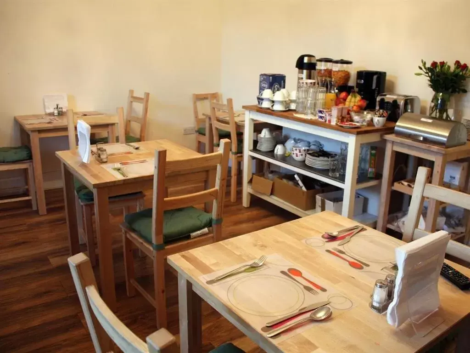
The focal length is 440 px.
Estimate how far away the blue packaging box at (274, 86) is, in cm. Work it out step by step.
Edges: (260, 73), (260, 104)
Physical size ≈ 24.1 cm
Size in pixels = 104 − 73 = 31 px
Distance from the camera = focal length × physical size ÷ size in pixels = 440 × 24.1 ÷ 31 = 342.1 cm
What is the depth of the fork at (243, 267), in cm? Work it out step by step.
Edges: (215, 281), (266, 257)
Physical size ≈ 17.1 cm
Size in pixels = √((266 − 215)² + (281 − 257)²) = 56 px
Distance from the camera = focal length × physical size ÷ size in pixels = 440 × 17.1 ÷ 56 = 134.4 cm
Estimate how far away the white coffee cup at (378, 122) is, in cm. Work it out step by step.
Edges: (372, 120), (386, 120)
Physical size ≈ 8.5 cm
Size in pixels = 386 − 372 = 14 px
Distance from the camera = focal length × physical size ÷ size in pixels = 440 × 8.5 ÷ 14 = 267.1 cm
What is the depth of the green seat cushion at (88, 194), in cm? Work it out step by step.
Edges: (73, 181), (144, 196)
Physical size ≈ 41.3 cm
Size in pixels = √((144 − 73)² + (196 − 181)²) = 73 px
Distance from the camera = focal length × physical size ÷ size in pixels = 440 × 41.3 ÷ 73 = 248.9 cm
